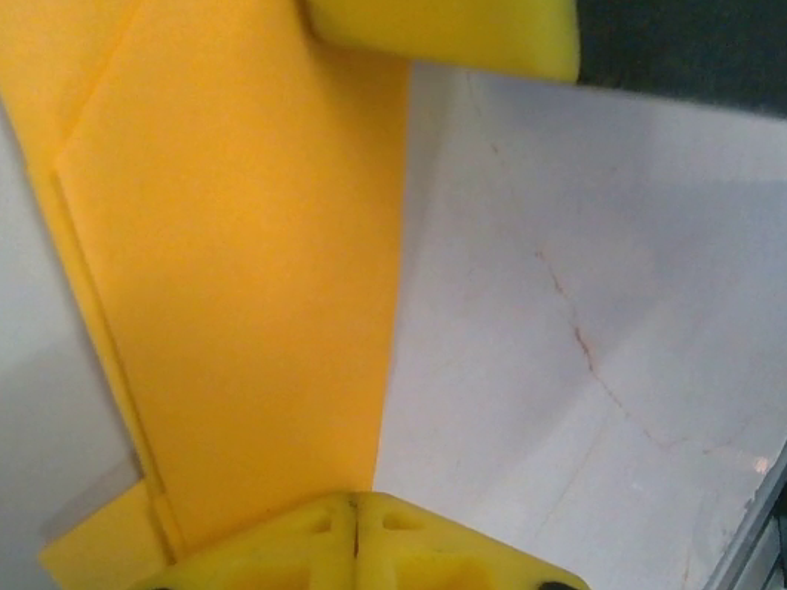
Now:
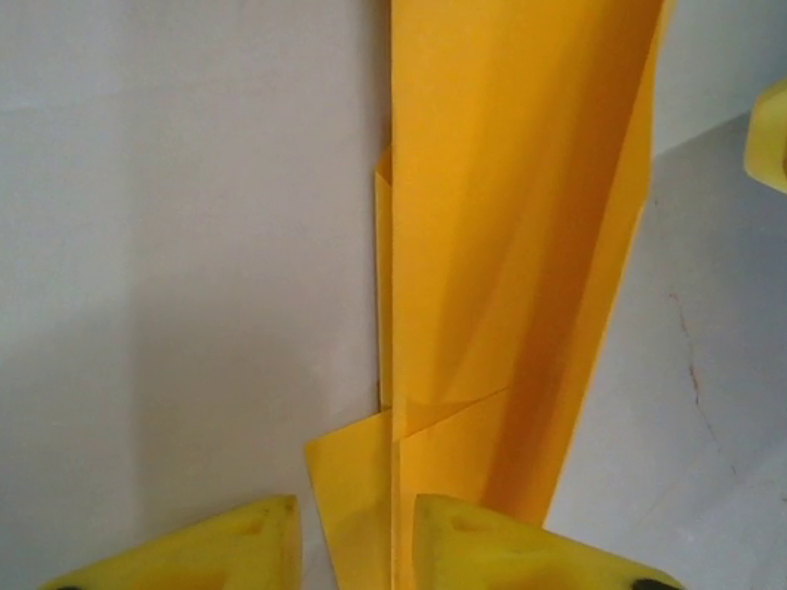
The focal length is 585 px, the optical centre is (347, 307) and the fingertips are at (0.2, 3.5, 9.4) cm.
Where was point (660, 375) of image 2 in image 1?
[542, 347]
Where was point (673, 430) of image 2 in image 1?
[571, 404]
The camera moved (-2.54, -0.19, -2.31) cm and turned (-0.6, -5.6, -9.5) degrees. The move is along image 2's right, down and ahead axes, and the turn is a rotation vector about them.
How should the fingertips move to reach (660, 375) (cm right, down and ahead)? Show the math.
Same point in image 1: (542, 347)
Lens distortion: small
With the camera's turn undone = (542, 347) rotated by (0.6, 5.6, 9.5) degrees = (598, 380)
Parallax in x = 598 - 660 = -62 px
Pixels from centre = 598 - 347 = 251 px
Depth = (focal length × move right - pixels from centre × move ahead) / parallax = (585 × (-2.54) - 251 × (-2.31)) / (-62) = (-1485.9 - (-579.81)) / (-62) = -906.09 / (-62) = 14.6 cm
Right of the camera = (x - centre x) × depth / focal length = (660 - 347) × 14.6 / 585 = 7.8 cm
Down from the camera = (y - centre y) × depth / focal length = (375 - 307) × 14.6 / 585 = 1.7 cm
Offset = (right, down, depth) - fingertips = (7.8, 1.7, 14.6) - (0.2, 3.5, 9.4) = (7.6, -1.8, 5.2) cm
Between the fingers? no
